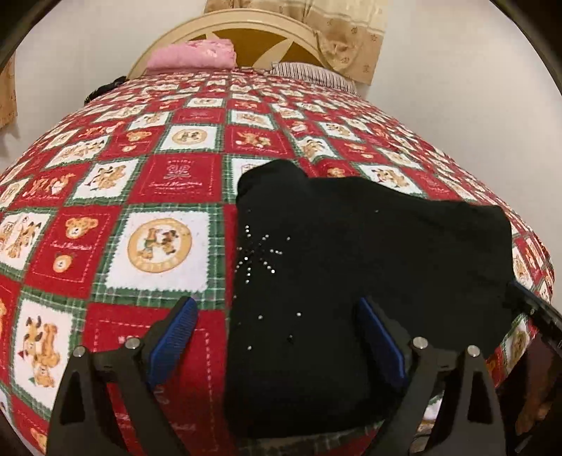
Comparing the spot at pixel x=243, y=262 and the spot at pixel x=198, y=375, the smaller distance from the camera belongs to the spot at pixel x=198, y=375.
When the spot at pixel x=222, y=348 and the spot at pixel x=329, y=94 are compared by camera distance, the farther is the spot at pixel x=329, y=94.
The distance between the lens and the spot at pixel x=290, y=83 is 873 millimetres.
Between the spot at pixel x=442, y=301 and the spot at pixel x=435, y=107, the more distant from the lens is the spot at pixel x=435, y=107.
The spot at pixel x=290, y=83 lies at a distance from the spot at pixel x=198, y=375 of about 1169 millimetres.
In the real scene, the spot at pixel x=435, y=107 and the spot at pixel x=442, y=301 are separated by 2100 millimetres, point to point.
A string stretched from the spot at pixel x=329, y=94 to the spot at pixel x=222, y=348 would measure 1143 millimetres.
